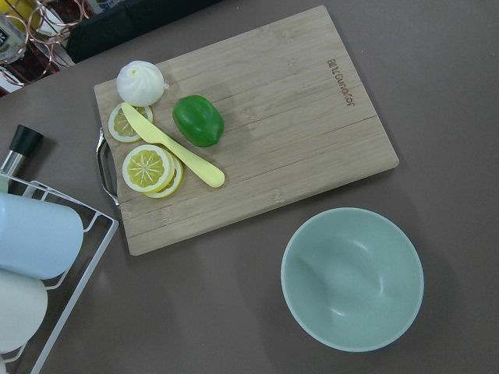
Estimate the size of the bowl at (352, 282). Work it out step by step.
Physical size ≈ 13.5 cm
Edge pixels: (352, 208), (352, 351)
Apparent size = 351 - 208 = 143 px
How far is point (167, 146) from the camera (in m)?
0.441
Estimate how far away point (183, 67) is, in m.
0.480
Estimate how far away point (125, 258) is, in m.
0.435
